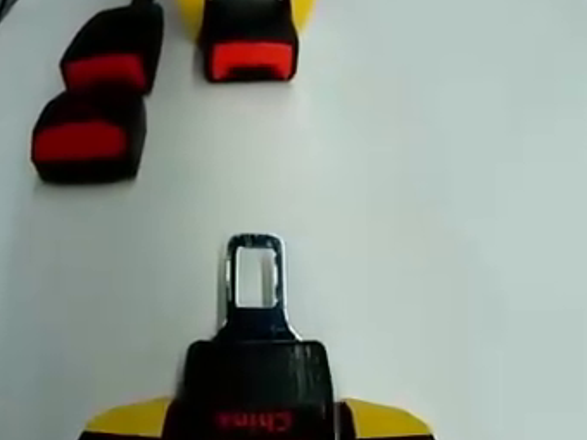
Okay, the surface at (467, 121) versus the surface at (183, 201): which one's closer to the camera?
The surface at (183, 201).
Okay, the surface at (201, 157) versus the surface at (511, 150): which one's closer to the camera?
The surface at (201, 157).
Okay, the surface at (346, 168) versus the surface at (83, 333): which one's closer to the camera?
The surface at (83, 333).
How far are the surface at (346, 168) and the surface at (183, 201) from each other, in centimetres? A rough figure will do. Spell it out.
Eight centimetres.
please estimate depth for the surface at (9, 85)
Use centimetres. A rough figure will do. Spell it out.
Eighteen centimetres.
